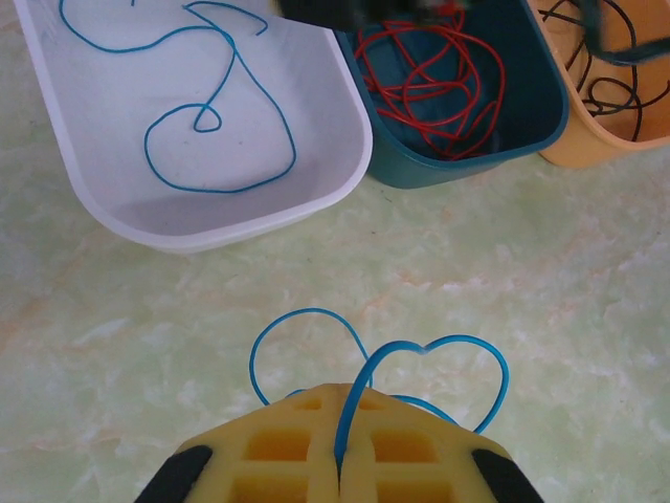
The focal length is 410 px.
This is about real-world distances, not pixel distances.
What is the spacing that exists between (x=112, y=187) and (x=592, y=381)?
37.3 cm

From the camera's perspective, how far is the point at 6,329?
0.226m

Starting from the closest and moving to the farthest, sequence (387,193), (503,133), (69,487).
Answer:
(69,487)
(387,193)
(503,133)

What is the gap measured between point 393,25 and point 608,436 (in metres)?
0.374

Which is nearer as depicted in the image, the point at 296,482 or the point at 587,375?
the point at 296,482

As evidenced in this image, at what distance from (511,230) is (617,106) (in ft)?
0.610

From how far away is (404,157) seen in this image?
250mm

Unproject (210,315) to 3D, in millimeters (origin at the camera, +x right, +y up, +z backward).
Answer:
(-78, -41, -258)

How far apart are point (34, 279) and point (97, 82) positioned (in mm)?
134

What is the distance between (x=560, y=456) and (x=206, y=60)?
38.8 centimetres

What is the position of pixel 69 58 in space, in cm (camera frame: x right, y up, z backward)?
(-16.7, 12.1, -25.5)

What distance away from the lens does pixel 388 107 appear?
329 millimetres

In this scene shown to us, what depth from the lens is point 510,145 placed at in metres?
0.337

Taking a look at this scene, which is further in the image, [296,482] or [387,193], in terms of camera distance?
[387,193]

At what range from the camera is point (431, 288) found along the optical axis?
0.999 ft

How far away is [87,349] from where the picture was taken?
234 mm

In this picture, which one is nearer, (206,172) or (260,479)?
(260,479)

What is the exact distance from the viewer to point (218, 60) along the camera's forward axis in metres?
0.299

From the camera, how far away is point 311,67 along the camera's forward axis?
0.279m

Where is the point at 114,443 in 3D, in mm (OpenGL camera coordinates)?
(-123, -107, -226)

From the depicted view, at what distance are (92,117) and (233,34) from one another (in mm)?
121

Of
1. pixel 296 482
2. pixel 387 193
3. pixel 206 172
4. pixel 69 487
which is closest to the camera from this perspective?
pixel 296 482

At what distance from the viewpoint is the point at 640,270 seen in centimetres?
36.5
